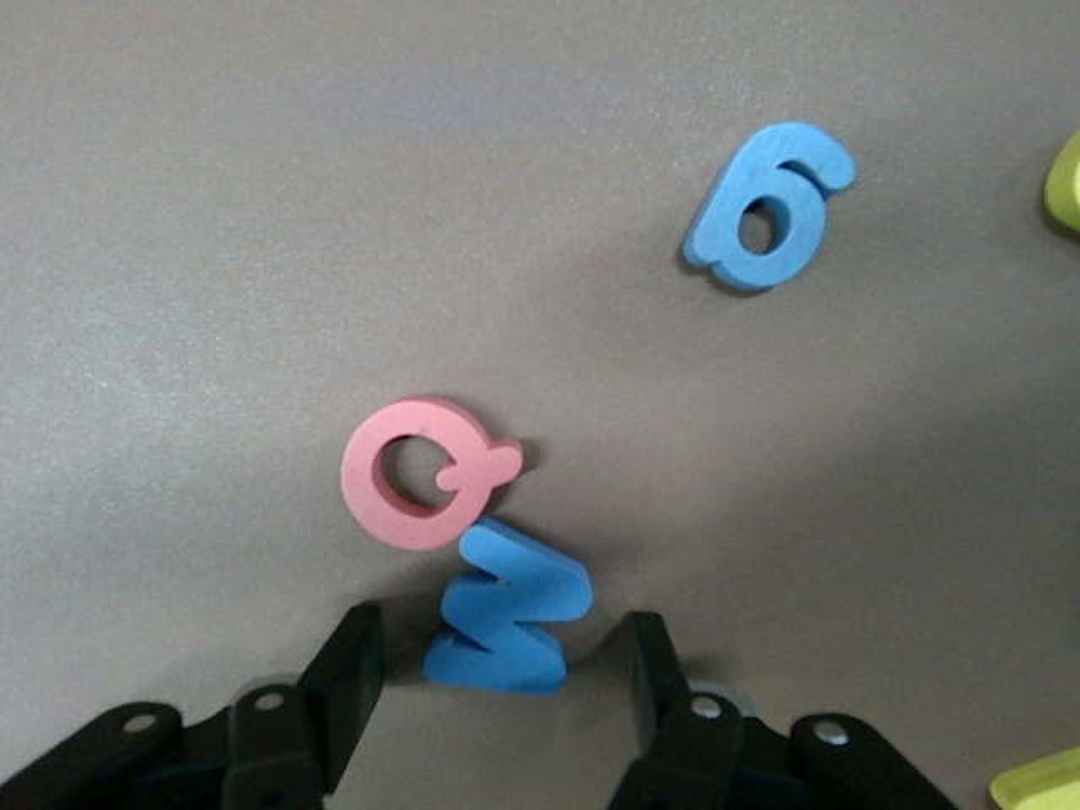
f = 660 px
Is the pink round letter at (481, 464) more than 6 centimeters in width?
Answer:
no
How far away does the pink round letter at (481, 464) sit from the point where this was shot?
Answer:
138 millimeters
